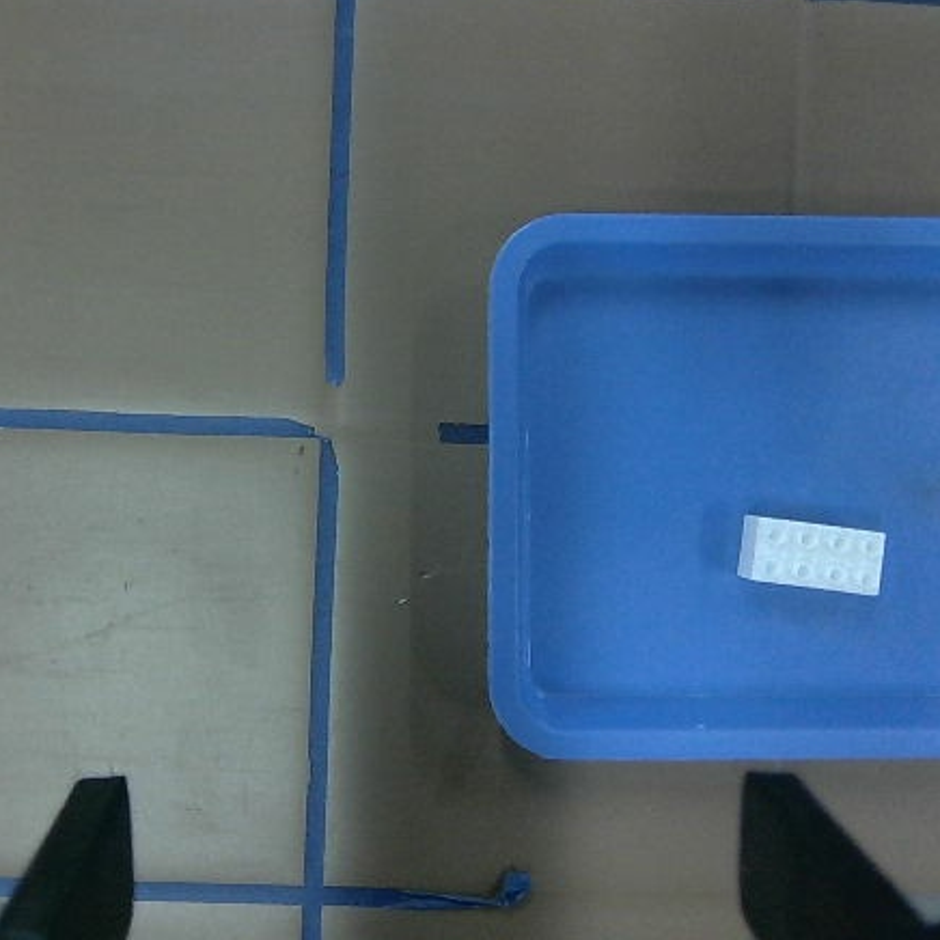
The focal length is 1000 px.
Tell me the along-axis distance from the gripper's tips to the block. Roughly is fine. Around 33 cm to go.
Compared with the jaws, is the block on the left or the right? Going by the photo, right.
